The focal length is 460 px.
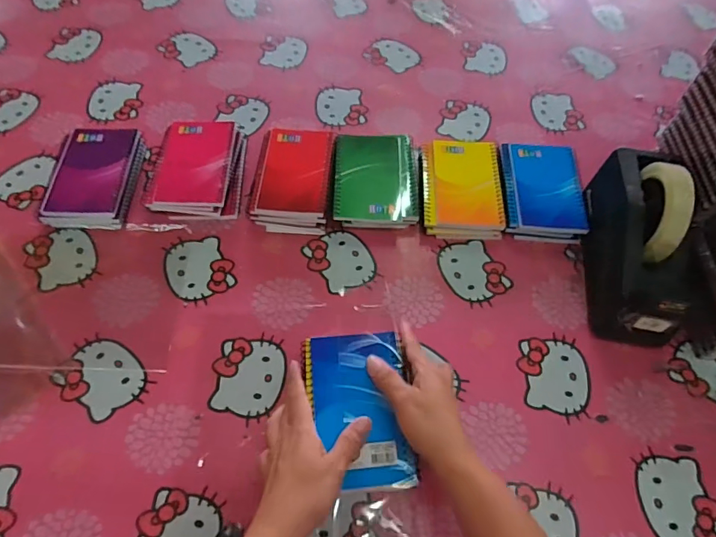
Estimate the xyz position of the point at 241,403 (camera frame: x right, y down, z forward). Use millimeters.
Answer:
(-115, 134, 453)

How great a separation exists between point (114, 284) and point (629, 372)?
57.1 centimetres

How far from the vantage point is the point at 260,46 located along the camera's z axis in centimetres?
71.7

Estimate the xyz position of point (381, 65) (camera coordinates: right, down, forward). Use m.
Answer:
(0.036, -0.313, 0.706)

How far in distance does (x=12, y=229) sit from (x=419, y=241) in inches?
18.77

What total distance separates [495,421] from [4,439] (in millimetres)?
469

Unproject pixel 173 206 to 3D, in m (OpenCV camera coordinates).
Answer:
(-0.216, -0.072, 0.536)

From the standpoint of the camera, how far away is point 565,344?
49.9 cm

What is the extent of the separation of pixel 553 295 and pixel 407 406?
0.257 meters

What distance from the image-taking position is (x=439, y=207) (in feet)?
1.814

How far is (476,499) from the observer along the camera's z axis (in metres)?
0.326

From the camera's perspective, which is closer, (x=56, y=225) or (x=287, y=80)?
(x=56, y=225)

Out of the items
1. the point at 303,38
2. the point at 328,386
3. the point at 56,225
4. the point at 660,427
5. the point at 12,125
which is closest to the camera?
the point at 328,386

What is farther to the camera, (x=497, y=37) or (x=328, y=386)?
(x=497, y=37)

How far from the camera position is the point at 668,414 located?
463 mm

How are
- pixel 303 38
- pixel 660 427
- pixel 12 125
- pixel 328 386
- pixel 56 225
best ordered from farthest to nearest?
pixel 303 38
pixel 12 125
pixel 56 225
pixel 660 427
pixel 328 386

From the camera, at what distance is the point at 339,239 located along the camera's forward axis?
549 millimetres

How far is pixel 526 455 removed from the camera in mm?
443

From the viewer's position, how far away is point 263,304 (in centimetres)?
50.6

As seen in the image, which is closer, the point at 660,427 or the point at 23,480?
the point at 23,480

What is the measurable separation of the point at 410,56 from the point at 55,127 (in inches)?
20.42

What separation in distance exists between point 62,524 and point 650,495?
535 mm

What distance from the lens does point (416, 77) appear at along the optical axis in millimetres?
696
